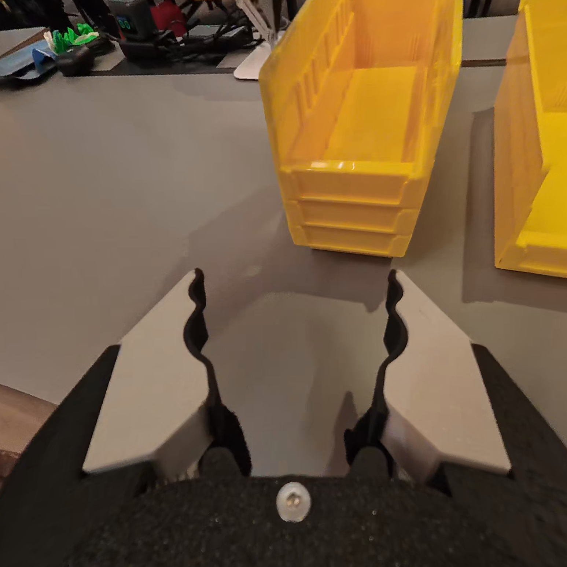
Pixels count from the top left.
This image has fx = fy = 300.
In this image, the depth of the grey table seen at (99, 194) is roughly 41.8 centimetres.
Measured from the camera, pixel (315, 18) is 24.0 centimetres away.
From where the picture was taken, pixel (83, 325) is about 29.6 centimetres away.
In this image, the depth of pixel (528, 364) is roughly 19.9 centimetres.
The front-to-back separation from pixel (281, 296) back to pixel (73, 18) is 245.2 centimetres.
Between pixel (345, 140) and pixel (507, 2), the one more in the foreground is pixel (345, 140).
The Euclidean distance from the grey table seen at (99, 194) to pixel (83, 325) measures 20.7 centimetres.
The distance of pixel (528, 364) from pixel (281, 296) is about 19.7 centimetres.
